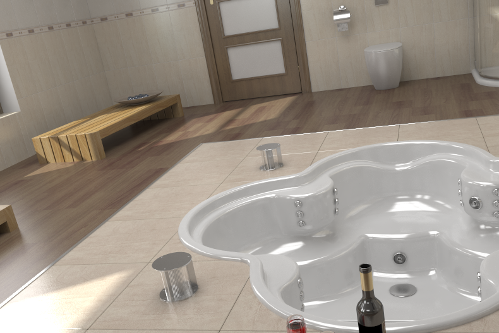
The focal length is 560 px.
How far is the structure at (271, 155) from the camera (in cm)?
344.9
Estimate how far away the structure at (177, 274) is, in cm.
210.7
